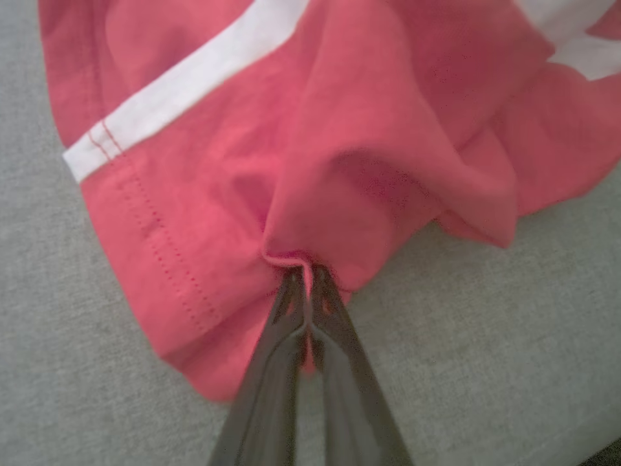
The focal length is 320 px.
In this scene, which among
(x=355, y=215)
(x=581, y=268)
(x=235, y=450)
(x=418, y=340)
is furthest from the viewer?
(x=581, y=268)

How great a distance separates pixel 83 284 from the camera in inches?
4.17

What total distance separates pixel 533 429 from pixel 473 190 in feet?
0.312

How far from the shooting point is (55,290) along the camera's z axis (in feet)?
0.341

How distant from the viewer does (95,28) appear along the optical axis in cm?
12.2

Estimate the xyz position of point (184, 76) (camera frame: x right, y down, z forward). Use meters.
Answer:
(-0.041, -0.051, 0.103)

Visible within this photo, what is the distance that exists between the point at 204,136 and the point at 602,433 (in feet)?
0.601

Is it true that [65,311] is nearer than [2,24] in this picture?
Yes

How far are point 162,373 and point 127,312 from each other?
0.024 metres

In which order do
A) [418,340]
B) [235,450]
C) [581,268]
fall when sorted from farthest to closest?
[581,268]
[418,340]
[235,450]

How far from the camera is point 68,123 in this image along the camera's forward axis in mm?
118

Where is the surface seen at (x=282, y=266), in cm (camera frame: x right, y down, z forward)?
(-0.9, 1.1, 9.9)

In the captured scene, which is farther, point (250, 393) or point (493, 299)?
point (493, 299)

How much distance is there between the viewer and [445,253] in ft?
0.423

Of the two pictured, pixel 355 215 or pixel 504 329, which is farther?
pixel 504 329

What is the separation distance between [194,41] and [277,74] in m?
0.036

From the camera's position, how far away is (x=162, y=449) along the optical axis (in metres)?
0.092

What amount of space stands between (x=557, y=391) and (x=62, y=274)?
0.188 meters

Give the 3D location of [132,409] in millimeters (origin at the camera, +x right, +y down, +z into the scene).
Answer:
(-56, 55, 94)

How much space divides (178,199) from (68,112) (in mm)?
64

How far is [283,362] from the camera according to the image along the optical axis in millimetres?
69

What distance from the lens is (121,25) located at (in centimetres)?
11.8

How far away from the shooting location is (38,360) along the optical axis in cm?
9.5
